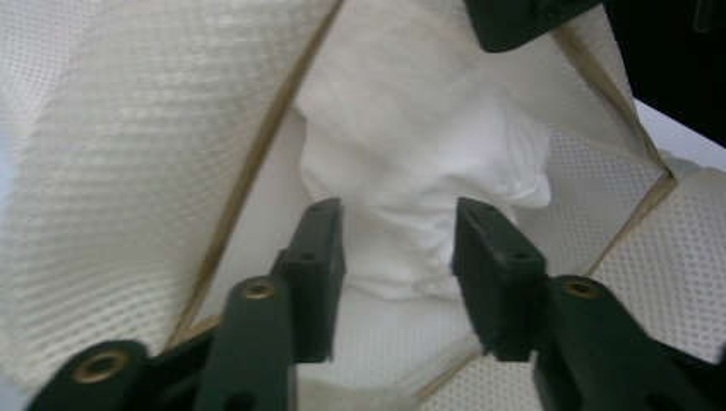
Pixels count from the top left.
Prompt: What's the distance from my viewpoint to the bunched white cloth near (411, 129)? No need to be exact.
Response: about 16 centimetres

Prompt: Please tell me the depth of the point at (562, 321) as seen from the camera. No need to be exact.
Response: about 6 centimetres

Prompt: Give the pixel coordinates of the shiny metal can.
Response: no shiny metal can in view

